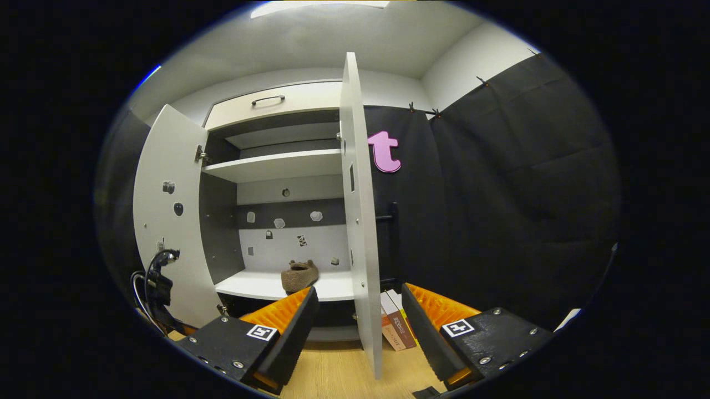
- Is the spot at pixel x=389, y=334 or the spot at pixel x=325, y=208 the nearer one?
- the spot at pixel x=389, y=334
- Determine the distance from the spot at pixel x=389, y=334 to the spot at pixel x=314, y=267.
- 40.1cm
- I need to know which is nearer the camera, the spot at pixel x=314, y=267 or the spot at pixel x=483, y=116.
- the spot at pixel x=314, y=267
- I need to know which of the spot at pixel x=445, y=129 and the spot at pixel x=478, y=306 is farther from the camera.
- the spot at pixel x=445, y=129
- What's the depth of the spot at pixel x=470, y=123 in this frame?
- 87.3cm
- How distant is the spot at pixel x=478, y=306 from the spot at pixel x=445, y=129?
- 139.6cm
